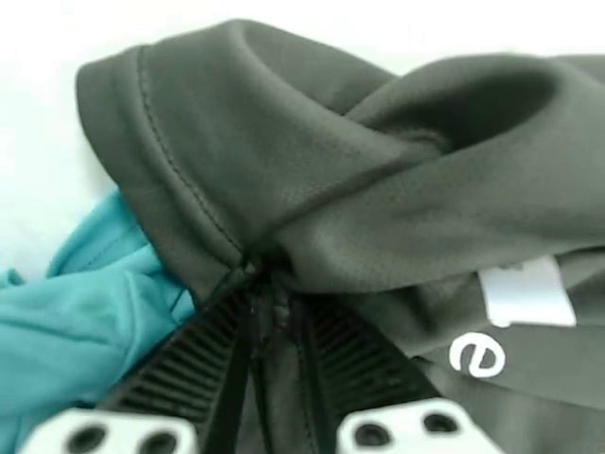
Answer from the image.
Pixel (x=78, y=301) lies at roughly 0.118 metres from the camera.
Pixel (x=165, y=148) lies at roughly 0.123 metres from the camera.
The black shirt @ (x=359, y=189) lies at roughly 0.110 metres from the camera.
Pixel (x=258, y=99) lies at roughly 0.110 metres from the camera.
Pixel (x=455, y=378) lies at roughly 0.136 metres from the camera.
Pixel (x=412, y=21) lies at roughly 0.127 metres from the camera.
